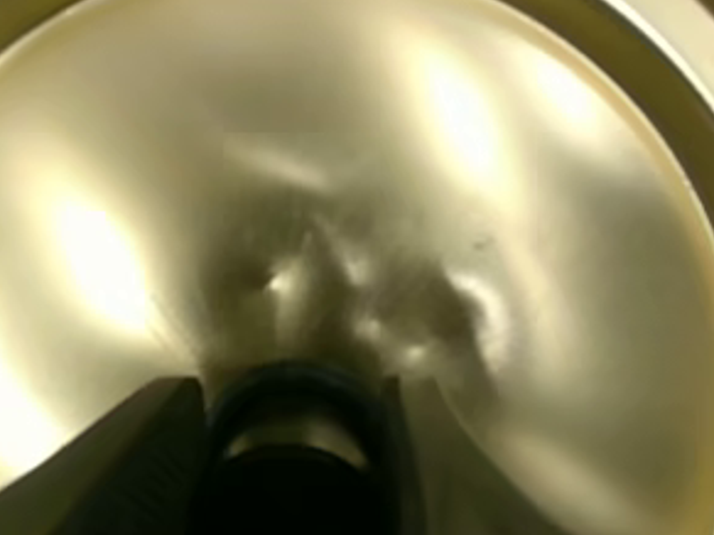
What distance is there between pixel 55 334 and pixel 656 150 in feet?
0.316

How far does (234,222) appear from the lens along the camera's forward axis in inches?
5.78

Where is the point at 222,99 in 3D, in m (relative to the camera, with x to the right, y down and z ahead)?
(-0.021, -0.026, 0.146)

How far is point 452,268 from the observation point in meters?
0.148

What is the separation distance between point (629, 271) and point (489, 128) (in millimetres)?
31

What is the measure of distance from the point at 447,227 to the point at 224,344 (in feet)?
0.125

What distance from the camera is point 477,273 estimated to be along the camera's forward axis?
0.148m

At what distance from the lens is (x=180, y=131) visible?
0.146m

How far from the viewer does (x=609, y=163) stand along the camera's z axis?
0.146 metres

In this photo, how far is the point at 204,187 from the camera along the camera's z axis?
0.146 meters

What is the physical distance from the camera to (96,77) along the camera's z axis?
14.7cm

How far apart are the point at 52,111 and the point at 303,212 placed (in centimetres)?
4.2

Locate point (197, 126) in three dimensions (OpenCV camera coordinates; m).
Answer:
(-0.024, -0.022, 0.146)

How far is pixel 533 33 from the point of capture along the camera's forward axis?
5.70 inches

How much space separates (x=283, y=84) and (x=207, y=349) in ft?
0.137

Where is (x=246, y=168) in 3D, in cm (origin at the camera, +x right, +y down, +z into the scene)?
(-1.7, -1.5, 14.6)

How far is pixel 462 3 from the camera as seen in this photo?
14.5 cm
